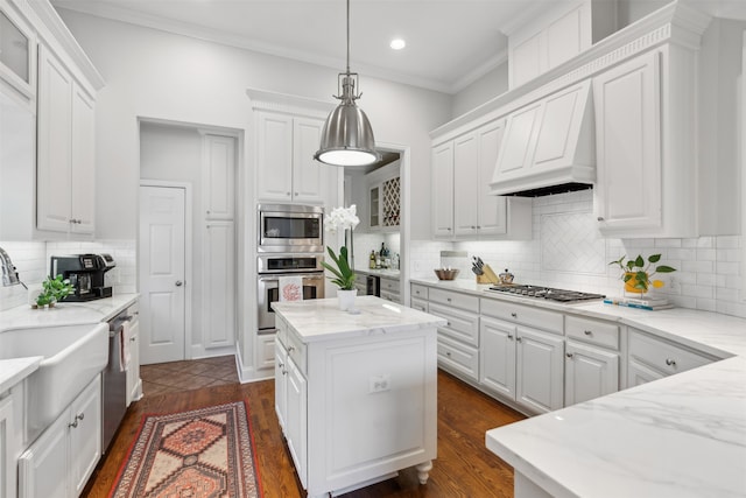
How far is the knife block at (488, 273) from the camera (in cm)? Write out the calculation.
Edges: (476, 279), (499, 279)
Real span ≈ 23.9 cm
Span in pixels = 499 − 476 = 23 px
Focal length ≈ 360 px
Depth = focal length × real span / span in pixels = 360 × 23.9 / 23 = 374.1 cm
